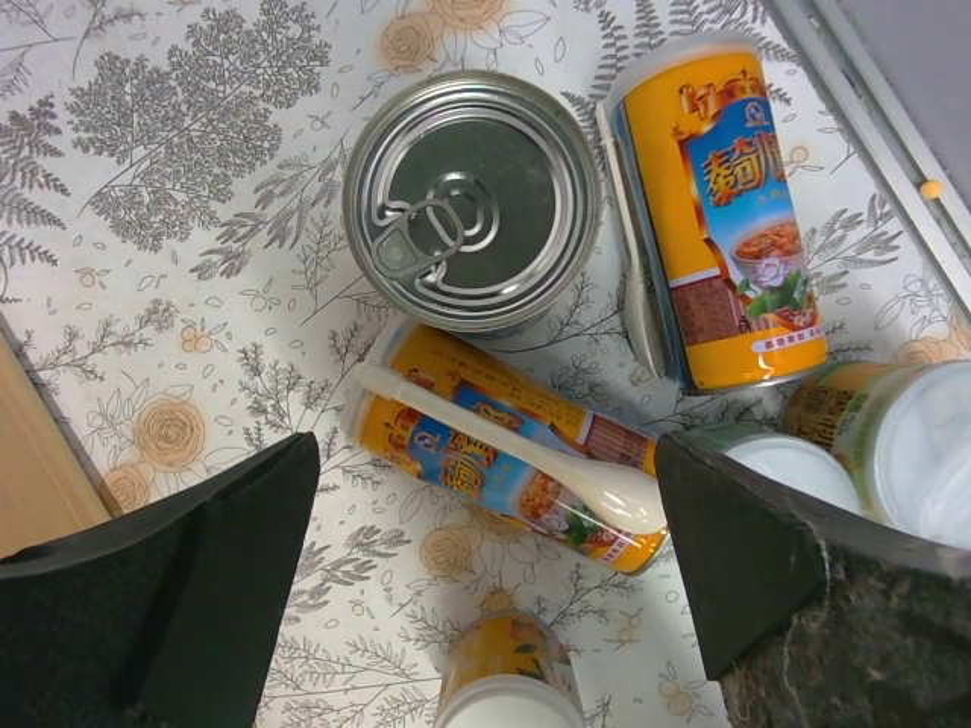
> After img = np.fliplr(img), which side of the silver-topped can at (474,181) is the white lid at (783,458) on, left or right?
left
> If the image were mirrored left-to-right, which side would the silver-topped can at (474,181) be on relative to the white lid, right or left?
right
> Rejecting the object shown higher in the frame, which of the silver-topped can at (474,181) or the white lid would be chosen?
the white lid
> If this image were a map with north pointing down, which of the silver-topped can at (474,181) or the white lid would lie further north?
the white lid
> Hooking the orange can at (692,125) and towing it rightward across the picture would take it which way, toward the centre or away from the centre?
away from the centre
